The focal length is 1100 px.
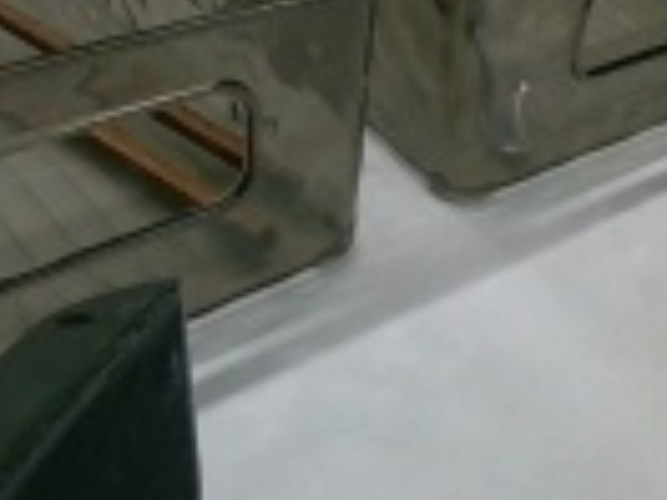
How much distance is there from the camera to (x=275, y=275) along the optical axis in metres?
0.265

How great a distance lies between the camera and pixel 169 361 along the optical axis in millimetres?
95

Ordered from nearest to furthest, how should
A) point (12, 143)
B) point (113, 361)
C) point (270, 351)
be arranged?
point (113, 361) < point (12, 143) < point (270, 351)

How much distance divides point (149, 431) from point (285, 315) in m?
0.172

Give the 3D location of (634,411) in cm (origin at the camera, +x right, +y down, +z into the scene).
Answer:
(6.8, 3.7, 24.2)

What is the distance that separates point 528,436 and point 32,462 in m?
0.177

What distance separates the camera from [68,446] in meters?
0.076

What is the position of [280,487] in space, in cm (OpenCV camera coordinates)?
(-1.0, 4.8, 22.4)

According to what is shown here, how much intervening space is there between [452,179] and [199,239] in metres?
0.080

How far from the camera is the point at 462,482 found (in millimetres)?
226

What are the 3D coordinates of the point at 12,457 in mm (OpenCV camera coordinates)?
(-19, 13, 71)

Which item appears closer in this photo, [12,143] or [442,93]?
[12,143]

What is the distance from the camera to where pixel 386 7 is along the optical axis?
0.287 metres

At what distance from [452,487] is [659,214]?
115mm

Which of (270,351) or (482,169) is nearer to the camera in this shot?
(270,351)

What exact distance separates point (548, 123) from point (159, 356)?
21.9cm

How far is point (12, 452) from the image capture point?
0.072 metres

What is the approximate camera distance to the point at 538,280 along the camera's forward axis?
27.5 cm

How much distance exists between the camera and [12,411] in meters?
0.077

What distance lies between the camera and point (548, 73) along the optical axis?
0.281 m

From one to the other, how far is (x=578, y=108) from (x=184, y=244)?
0.120m

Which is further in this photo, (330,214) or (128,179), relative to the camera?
(128,179)

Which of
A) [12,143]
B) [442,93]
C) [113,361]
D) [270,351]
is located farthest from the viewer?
[442,93]
